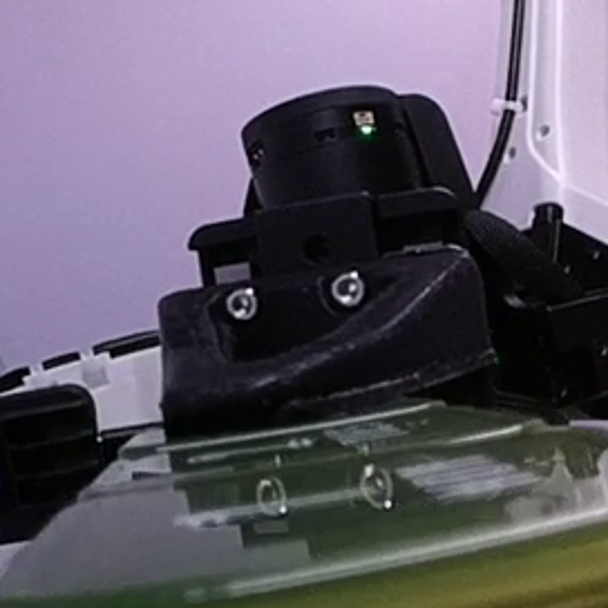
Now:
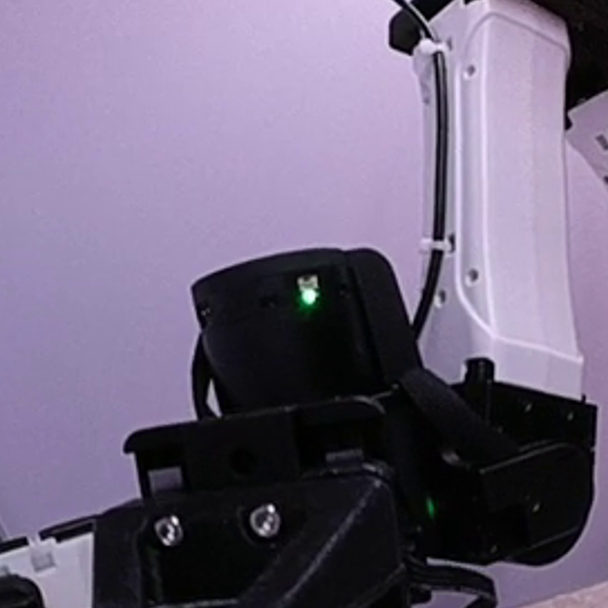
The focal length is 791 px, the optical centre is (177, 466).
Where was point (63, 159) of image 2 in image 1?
[113, 93]
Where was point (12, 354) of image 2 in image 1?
[61, 288]
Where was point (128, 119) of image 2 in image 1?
[178, 52]
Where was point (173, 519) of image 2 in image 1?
moved
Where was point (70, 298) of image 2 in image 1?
[120, 231]
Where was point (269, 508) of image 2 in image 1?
moved
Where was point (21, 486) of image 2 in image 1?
hidden
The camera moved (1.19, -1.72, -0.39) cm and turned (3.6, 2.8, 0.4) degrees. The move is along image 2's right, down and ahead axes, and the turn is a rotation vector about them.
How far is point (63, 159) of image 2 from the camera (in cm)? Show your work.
Match in image 1: (113, 93)
Lens distortion: too large to triangulate
Depth by eye: about 75.4 cm
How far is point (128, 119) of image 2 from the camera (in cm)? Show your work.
Match in image 1: (178, 52)
Lens distortion: too large to triangulate
Depth by eye: about 71.5 cm
